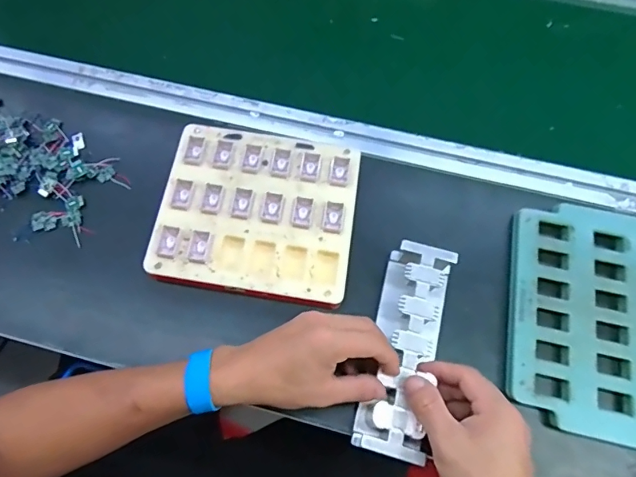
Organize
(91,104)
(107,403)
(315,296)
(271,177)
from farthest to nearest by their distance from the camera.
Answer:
(91,104) > (271,177) > (315,296) > (107,403)

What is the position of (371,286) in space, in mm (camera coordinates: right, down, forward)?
(53, 48, 464)

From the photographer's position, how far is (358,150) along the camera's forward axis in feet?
1.697

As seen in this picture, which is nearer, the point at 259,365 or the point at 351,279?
the point at 259,365

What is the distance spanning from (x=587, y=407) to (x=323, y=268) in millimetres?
267

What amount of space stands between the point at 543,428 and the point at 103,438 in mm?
389

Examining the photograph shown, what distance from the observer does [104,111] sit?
1.793 ft

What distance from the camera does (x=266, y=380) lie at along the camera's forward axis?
358 millimetres

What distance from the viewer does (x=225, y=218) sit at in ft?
1.529

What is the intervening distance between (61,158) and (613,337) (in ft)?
1.992

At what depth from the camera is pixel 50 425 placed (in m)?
0.337

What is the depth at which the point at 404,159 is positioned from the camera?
535mm

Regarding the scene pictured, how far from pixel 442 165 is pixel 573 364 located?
242 mm

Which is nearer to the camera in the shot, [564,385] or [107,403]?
[107,403]

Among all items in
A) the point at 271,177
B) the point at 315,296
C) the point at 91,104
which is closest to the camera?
the point at 315,296

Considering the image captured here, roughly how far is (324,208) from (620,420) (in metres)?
0.327

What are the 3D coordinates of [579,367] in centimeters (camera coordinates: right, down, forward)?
(24.1, 12.0, 44.5)

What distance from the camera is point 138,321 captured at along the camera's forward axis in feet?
1.556

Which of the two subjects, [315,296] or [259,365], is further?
[315,296]

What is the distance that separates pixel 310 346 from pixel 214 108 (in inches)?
13.02

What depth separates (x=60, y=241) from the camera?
47.1cm

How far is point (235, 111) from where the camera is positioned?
0.548 metres

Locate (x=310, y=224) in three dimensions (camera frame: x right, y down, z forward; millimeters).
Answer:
(-9, -15, 469)
